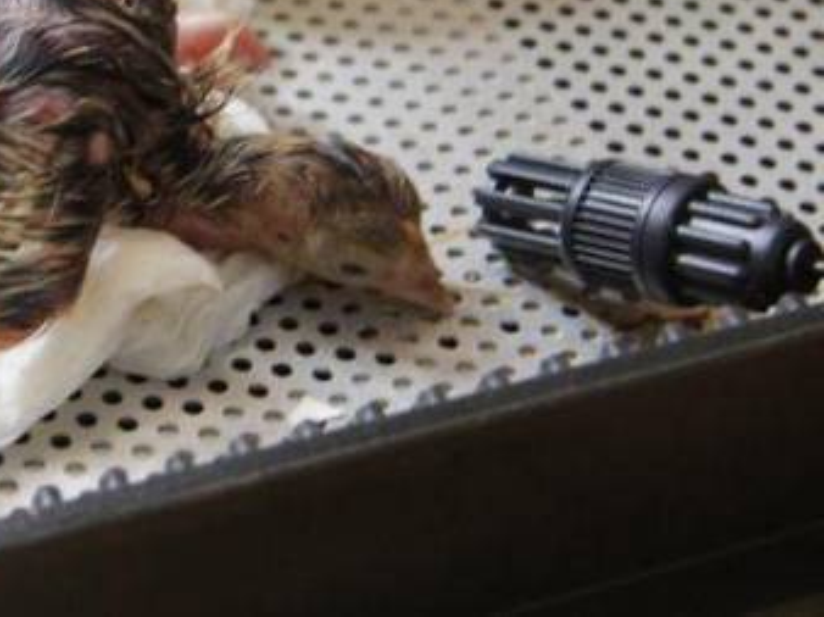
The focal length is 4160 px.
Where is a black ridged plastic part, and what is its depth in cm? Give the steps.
Location: (647, 232)
Endpoints: (479, 198), (817, 267)
Span in pixels = sqrt((817 - 479)**2 + (267 - 198)**2) = 345 px
Actual span ~ 5.2 cm
Distance = focal length * actual span / span in pixels = 4160 * 5.2 / 345 = 62.7 cm
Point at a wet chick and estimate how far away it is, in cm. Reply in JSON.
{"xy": [127, 147], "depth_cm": 62.1}
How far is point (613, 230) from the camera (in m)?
0.63
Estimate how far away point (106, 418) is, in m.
0.62
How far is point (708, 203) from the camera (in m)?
0.62
